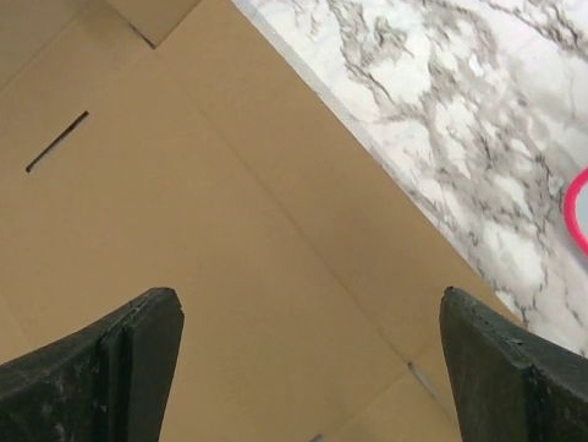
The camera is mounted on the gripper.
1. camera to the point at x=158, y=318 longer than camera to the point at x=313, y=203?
No.
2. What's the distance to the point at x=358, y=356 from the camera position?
About 296 mm.
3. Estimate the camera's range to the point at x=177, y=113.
About 360 mm.
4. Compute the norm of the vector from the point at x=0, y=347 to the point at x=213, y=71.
About 227 mm.
